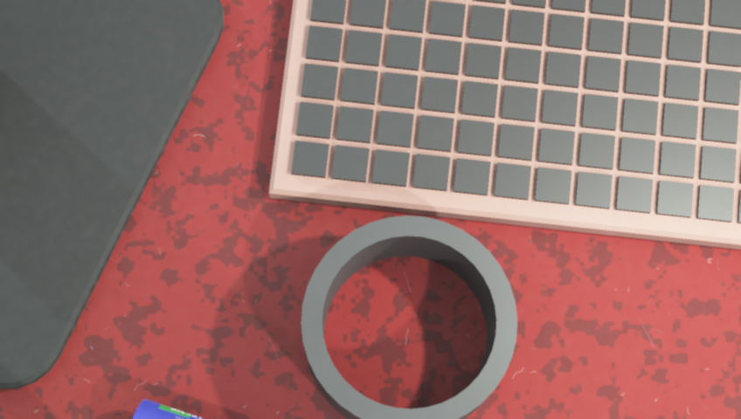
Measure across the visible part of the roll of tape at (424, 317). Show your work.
True size ~ 9.4 cm
Edges: (301, 317), (516, 317)
Apparent size = 516 - 301 = 215 px
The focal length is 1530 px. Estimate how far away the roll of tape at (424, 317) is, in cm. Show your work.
Depth = focal length * true size / apparent size = 1530 * 9.4 / 215 = 66.9 cm
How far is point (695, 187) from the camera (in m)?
0.71
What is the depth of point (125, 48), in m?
0.73
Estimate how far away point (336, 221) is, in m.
0.72
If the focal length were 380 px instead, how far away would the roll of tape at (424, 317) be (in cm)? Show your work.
Depth = focal length * true size / apparent size = 380 * 9.4 / 215 = 16.6 cm
